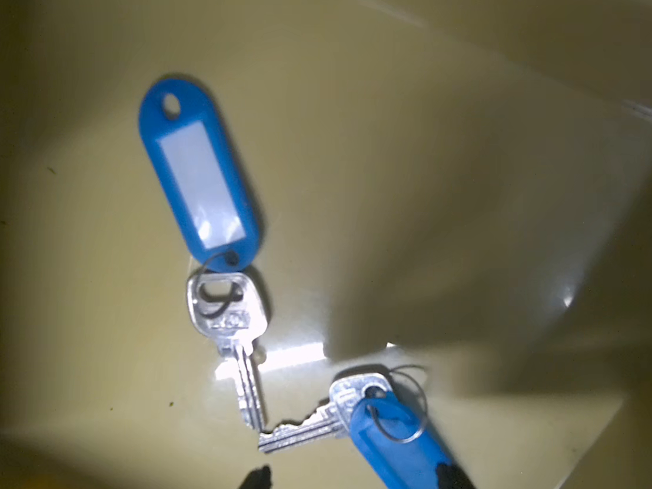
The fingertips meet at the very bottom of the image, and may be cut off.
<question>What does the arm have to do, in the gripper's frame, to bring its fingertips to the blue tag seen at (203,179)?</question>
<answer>39 mm to the left, 58 mm up and 41 mm forward</answer>
